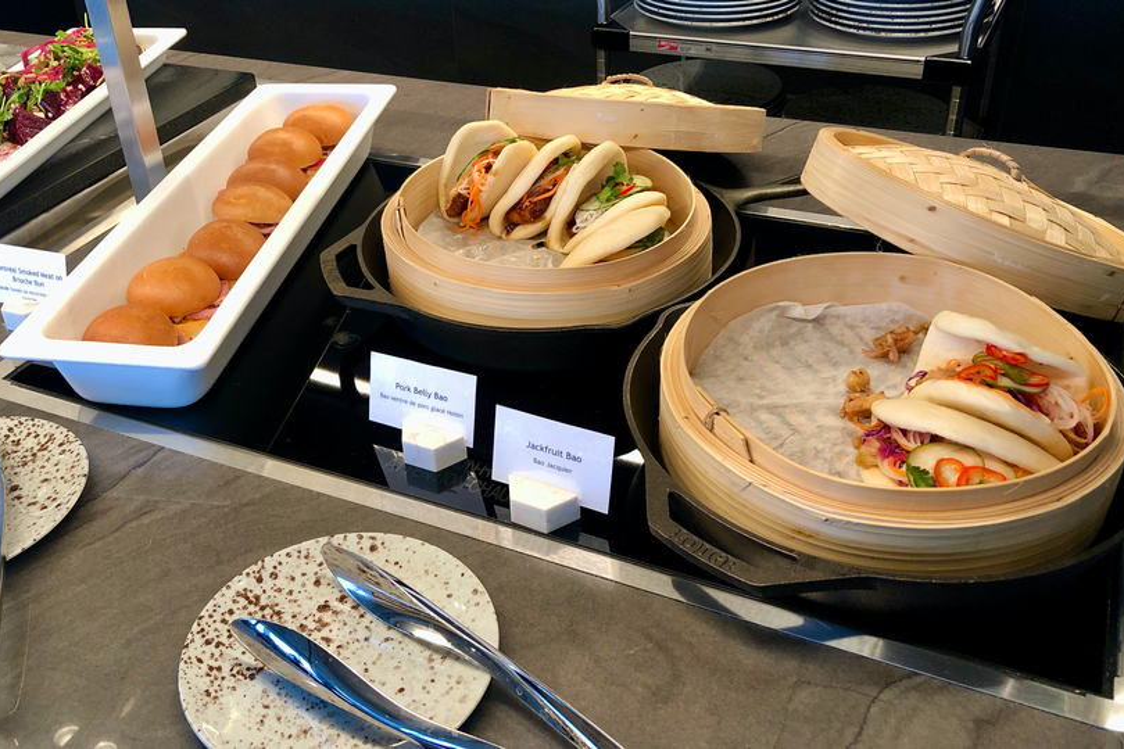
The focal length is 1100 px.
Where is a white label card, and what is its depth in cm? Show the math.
Pixel: (554, 455)
Edges: (494, 430), (611, 479)
Apparent span = sqrt((611 - 494)^2 + (479 - 430)^2) = 127 px
Real span: about 8.4 cm
Depth = focal length * real span / apparent span = 1100 * 8.4 / 127 = 72.8 cm
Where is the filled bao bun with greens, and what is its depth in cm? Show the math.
Pixel: (980, 411)
Edges: (863, 438), (1102, 389)
Apparent span = sqrt((1102 - 863)^2 + (438 - 389)^2) = 244 px
Real span: about 14.9 cm
Depth = focal length * real span / apparent span = 1100 * 14.9 / 244 = 67.2 cm
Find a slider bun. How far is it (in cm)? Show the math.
Pixel: (132, 326)
Edges: (86, 326), (178, 332)
Apparent span = sqrt((178 - 86)^2 + (332 - 326)^2) = 92 px
Real span: about 7.2 cm
Depth = focal length * real span / apparent span = 1100 * 7.2 / 92 = 86.1 cm
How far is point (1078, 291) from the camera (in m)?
0.765
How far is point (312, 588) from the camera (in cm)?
68.2
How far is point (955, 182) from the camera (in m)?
0.792
